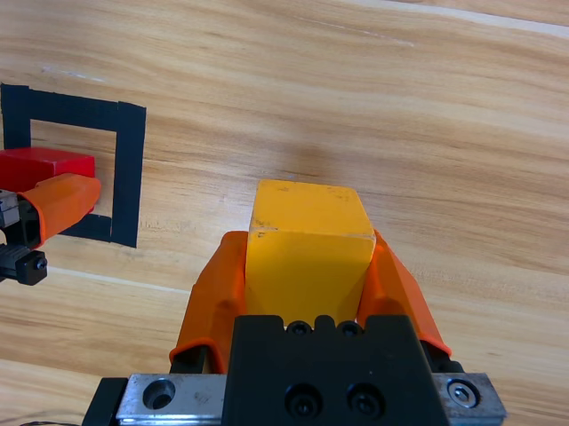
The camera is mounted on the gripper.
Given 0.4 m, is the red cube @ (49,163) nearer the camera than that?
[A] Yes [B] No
[A]
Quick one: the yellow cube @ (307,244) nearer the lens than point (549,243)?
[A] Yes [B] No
[A]
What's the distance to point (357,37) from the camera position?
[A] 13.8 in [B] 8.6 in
[B]
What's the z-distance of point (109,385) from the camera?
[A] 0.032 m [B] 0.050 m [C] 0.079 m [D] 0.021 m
[C]
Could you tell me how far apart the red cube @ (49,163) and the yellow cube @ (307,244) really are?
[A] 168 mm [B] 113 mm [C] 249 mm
[A]
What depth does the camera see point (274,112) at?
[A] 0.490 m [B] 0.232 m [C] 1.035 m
[B]
